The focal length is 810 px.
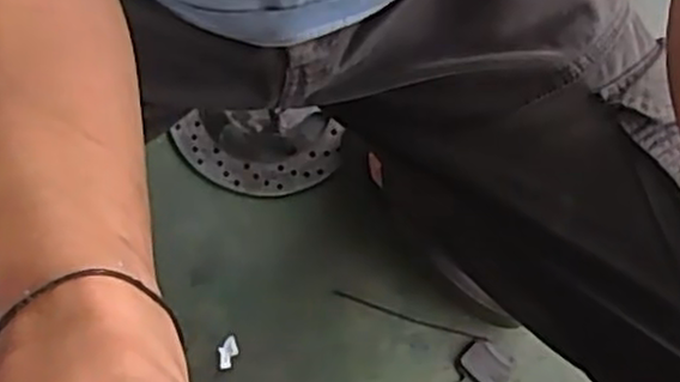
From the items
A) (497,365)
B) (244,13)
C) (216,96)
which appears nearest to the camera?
(244,13)

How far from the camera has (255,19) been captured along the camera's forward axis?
432 millimetres

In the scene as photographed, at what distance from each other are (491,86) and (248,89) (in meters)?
0.140

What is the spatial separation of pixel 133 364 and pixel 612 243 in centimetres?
33.3

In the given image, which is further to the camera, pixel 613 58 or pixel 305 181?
pixel 305 181

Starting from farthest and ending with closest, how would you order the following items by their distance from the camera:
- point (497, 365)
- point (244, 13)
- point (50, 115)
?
1. point (497, 365)
2. point (244, 13)
3. point (50, 115)

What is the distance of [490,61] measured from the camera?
1.519 feet

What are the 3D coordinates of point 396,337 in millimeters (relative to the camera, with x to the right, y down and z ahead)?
(58, 149, 827)

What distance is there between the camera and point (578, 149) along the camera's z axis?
44.8 cm

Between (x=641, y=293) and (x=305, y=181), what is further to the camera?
(x=305, y=181)

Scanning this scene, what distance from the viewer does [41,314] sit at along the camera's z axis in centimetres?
18.2

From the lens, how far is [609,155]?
17.34 inches

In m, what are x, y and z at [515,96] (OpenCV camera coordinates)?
(0.100, -0.054, 0.462)

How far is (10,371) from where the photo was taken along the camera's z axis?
17.0cm

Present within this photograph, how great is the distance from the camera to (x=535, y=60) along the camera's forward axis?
1.488ft

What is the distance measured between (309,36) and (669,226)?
0.721 ft

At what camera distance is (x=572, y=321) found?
0.536 m

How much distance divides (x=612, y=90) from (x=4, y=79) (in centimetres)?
31.8

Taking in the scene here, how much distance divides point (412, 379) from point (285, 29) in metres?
0.477

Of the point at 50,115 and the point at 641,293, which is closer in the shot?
the point at 50,115

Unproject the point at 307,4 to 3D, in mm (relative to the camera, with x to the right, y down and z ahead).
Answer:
(-17, -99, 434)

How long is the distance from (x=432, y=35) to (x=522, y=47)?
5.2 cm

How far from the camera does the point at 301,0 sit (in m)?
0.432
